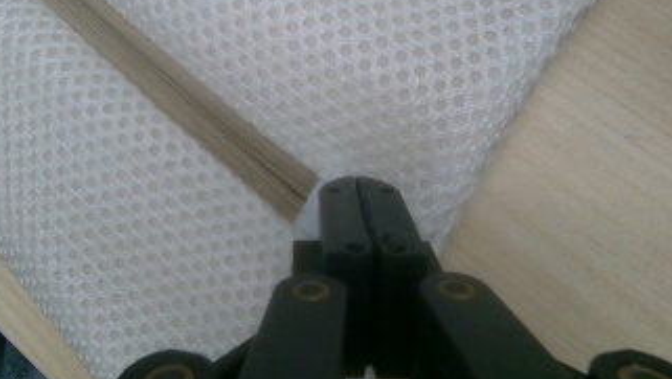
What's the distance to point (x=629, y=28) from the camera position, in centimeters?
10.0 cm.

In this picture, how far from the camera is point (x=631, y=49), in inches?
3.9 in.

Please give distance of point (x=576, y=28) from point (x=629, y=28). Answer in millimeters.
10 mm.

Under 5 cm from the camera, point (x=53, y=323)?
No.

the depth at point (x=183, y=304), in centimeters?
9.4 cm.

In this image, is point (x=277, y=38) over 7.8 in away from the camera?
No.

